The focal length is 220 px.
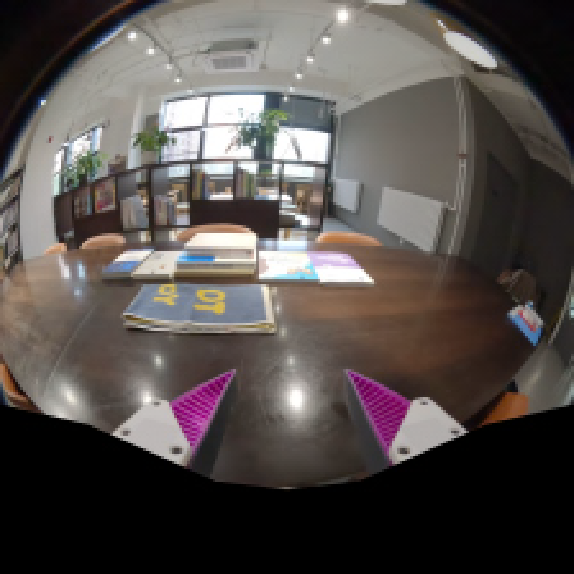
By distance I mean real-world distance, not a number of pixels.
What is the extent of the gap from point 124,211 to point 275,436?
86.47 inches

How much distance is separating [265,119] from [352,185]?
3680 mm

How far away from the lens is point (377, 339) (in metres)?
0.48

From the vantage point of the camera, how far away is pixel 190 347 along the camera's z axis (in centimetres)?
41.0

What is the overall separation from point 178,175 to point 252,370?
632.8 centimetres

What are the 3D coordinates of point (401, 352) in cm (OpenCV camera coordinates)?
(25.4, 14.8, 44.1)

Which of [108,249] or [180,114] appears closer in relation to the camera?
[108,249]

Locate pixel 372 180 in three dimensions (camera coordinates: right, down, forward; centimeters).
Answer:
(167.5, -207.4, 383.3)

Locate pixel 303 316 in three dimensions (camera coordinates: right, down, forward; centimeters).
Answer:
(3.9, 7.3, 54.1)

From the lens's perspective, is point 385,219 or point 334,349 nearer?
point 334,349

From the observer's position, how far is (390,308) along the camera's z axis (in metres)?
0.60

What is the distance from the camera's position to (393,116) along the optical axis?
2.69 meters

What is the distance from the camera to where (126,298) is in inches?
20.67

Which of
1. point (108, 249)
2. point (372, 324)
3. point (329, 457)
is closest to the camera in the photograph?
point (329, 457)

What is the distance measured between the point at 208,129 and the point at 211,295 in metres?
6.36

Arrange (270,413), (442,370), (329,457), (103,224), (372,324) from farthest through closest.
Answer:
(103,224)
(372,324)
(442,370)
(270,413)
(329,457)

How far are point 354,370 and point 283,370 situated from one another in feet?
0.45

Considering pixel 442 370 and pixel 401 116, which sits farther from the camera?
pixel 401 116

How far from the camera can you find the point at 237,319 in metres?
0.48

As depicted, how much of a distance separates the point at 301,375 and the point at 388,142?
4203 mm

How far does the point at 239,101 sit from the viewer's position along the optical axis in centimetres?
445.1

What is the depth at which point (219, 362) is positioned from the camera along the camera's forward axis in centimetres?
38.8

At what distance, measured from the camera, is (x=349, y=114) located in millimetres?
4196
